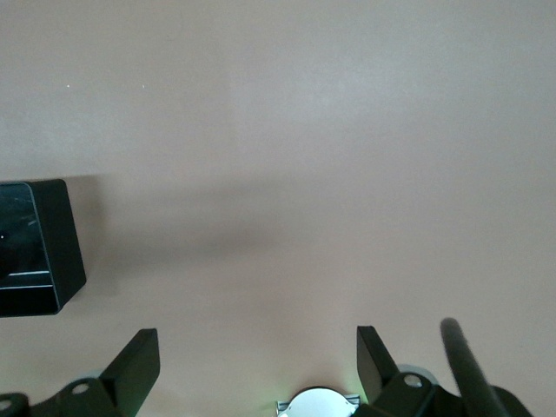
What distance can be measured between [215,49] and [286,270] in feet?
1.411

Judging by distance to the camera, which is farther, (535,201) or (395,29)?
(535,201)

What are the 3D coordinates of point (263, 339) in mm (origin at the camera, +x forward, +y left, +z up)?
(714, 35, -276)

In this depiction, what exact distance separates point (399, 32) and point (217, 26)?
30.8cm

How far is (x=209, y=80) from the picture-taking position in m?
0.592

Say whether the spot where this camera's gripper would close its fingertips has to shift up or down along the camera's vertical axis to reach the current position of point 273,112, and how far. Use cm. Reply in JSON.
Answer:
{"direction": "up", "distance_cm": 23.4}

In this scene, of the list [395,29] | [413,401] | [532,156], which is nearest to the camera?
[413,401]

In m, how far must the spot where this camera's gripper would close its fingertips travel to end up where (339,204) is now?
0.495

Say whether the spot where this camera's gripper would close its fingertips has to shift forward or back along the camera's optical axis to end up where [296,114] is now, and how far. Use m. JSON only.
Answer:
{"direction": "forward", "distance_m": 0.437}

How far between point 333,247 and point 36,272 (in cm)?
58.7

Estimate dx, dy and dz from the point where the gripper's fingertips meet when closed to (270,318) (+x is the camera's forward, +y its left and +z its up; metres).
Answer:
(0.538, 0.009, -0.167)

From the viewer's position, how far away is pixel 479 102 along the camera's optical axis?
1.922 ft

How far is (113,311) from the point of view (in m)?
0.710

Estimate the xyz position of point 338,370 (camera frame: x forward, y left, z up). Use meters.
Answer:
(0.727, -0.126, -0.350)

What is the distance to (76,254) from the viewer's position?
65.1cm

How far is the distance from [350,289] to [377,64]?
0.426 metres

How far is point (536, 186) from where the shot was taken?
61.7 centimetres

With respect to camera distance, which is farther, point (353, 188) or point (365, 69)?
point (353, 188)

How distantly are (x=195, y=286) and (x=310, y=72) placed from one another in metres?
0.469

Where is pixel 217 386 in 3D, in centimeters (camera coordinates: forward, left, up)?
(74.8, 14.0, -39.5)

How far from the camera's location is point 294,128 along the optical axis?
607mm

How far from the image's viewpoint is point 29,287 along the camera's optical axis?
0.667m

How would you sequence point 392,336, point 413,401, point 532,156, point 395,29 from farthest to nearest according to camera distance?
point 392,336 → point 532,156 → point 395,29 → point 413,401

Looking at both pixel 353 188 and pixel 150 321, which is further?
pixel 150 321

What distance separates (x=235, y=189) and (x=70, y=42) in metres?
0.386

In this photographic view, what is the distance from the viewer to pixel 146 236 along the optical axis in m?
0.667

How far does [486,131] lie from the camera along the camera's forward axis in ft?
1.959
